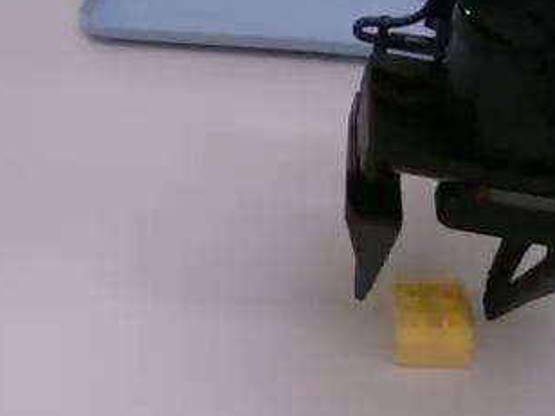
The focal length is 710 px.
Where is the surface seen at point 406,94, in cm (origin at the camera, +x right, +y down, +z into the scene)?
(4.6, -4.0, 25.7)

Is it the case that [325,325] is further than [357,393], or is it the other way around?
[325,325]

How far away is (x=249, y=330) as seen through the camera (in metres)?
0.33

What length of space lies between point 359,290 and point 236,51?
0.27 m

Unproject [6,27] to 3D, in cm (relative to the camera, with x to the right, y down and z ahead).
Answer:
(-21.2, -14.0, 55.3)

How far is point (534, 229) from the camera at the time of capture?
9.83 inches

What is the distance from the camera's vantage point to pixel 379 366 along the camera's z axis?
12.23 inches

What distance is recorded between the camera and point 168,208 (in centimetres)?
39.2

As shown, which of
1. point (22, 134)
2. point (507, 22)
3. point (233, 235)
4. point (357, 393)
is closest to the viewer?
point (507, 22)

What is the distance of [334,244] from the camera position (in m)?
0.37

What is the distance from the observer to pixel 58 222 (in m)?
0.38

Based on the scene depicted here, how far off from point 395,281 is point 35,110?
27.6cm

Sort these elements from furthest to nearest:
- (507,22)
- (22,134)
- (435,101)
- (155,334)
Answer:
(22,134)
(155,334)
(435,101)
(507,22)

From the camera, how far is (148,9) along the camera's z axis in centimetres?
55.9

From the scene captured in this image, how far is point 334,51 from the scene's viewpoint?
504 millimetres

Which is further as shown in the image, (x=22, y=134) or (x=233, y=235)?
(x=22, y=134)

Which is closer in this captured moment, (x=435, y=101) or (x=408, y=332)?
(x=435, y=101)

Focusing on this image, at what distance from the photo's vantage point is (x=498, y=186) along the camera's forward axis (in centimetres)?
23.9

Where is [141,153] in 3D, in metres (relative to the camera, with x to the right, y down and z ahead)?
(-0.083, -0.032, 0.428)

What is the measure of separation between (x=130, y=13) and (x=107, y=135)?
15.5 centimetres

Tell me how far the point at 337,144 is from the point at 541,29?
228 mm

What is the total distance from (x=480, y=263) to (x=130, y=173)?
203 mm

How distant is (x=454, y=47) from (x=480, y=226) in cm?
6.1
